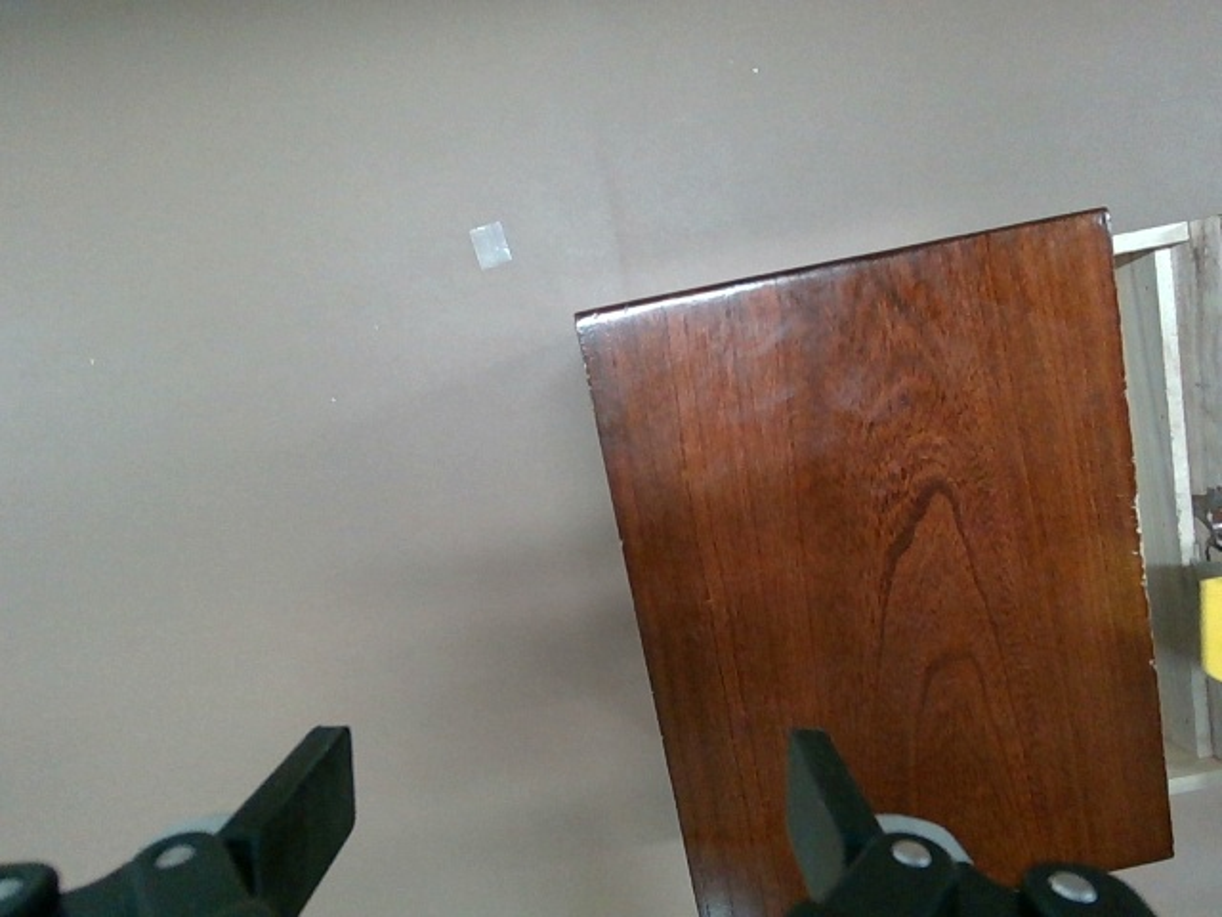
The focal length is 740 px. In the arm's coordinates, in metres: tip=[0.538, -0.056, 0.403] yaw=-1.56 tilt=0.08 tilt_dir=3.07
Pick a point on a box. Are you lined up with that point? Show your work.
Box: pixel (896, 554)
Spot straight below the gripper: (607, 460)
Offset right in the picture ≈ 0.148 m
Offset up in the picture ≈ -0.018 m
Picture right, in the arm's axes = (cos(yaw), sin(yaw)) = (cos(-1.56), sin(-1.56)) = (0.011, -1.000)
Picture up, in the arm's axes = (-sin(yaw), cos(yaw)) = (1.000, 0.011)
Move = offset right × picture right + offset up × picture up = 0.148 × (0.011, -1.000) + (-0.018) × (1.000, 0.011) = (-0.016, -0.148) m
Goal = tip + move = (0.538, -0.056) + (-0.016, -0.148) = (0.522, -0.204) m
Length of the move = √((-0.016)² + (-0.148)²) = 0.149 m
Lined up (within 0.02 m)? 0.149 ≥ 0.02, so no
